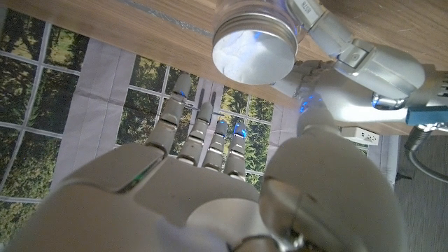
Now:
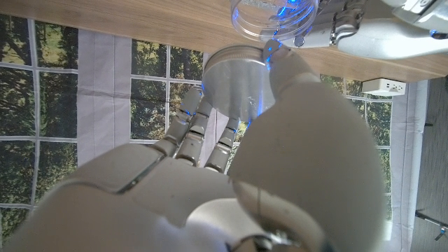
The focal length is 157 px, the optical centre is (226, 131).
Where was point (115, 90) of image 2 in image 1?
[110, 96]
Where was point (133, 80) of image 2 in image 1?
[129, 90]
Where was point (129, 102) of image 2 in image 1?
[122, 109]
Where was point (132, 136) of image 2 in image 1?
[117, 142]
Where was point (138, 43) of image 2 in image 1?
[142, 59]
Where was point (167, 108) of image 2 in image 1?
[156, 121]
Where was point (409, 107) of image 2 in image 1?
[382, 157]
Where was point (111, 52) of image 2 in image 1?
[115, 62]
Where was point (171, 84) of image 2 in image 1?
[165, 99]
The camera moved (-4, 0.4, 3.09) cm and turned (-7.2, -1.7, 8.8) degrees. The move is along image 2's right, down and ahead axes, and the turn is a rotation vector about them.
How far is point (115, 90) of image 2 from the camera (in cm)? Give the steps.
Match in image 1: (110, 96)
Lens distortion: small
Without the rotation = (110, 96) rotated by (7.2, 1.7, -8.8) degrees = (108, 94)
Disparity in x = 108 - 115 = -7 px, too small to triangulate
Depth ≈ 50.5 cm
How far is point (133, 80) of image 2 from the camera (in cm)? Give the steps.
Match in image 1: (129, 90)
Lens distortion: small
Without the rotation = (129, 90) rotated by (7.2, 1.7, -8.8) degrees = (125, 85)
Disparity in x = 125 - 133 = -8 px, too small to triangulate
Depth ≈ 51.2 cm
